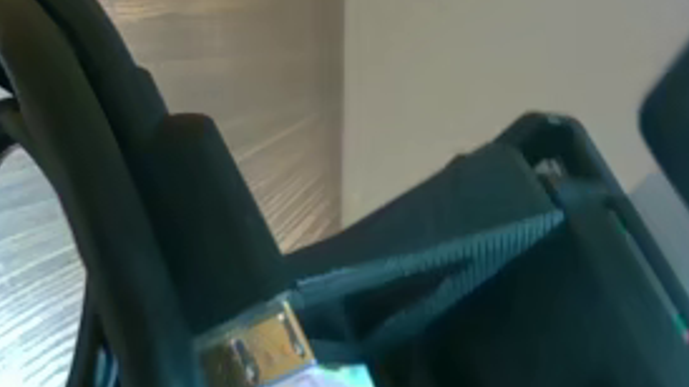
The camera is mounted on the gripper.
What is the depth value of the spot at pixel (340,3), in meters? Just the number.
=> 0.880
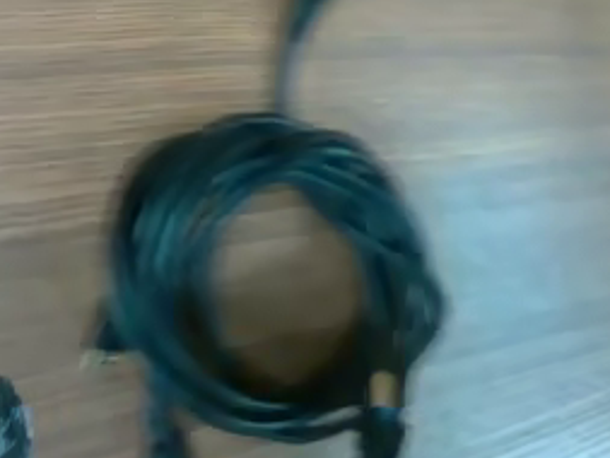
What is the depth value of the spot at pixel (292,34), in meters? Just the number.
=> 0.308
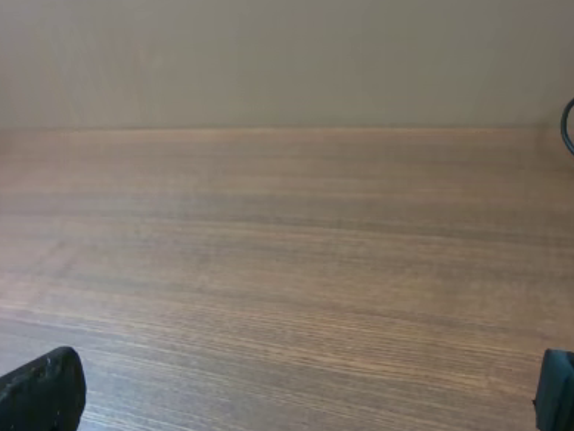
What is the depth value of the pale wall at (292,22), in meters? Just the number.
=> 0.577
